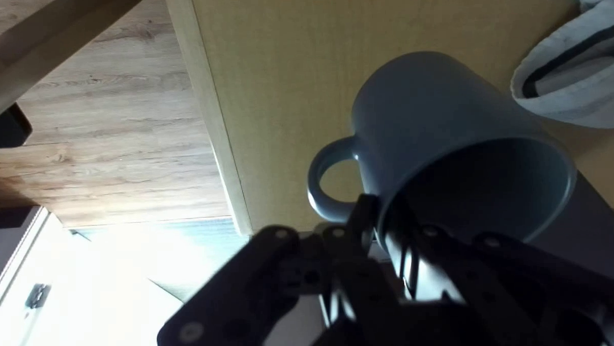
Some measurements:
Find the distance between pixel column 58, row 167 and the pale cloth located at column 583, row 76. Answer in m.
1.669 meters.
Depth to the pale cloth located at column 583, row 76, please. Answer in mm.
327 millimeters.
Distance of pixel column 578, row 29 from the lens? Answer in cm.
31.7 centimeters.
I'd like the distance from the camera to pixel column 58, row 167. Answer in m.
1.466 meters.
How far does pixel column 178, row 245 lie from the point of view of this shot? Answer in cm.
188.6 centimeters.
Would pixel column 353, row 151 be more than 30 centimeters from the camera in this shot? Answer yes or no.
No.
